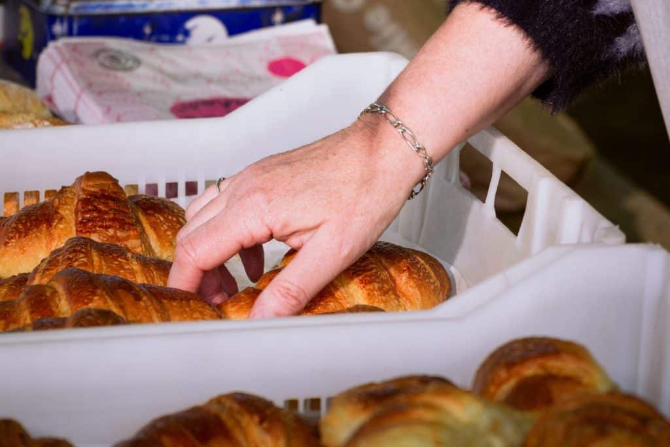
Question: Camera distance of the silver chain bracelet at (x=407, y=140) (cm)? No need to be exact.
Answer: ~75 centimeters

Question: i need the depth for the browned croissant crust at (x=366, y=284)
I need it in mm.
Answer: ~788 millimeters

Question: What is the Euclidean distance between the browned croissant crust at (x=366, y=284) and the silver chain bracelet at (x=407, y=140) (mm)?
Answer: ~90 millimeters

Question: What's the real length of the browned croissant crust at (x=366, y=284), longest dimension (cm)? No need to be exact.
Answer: ~13 centimeters

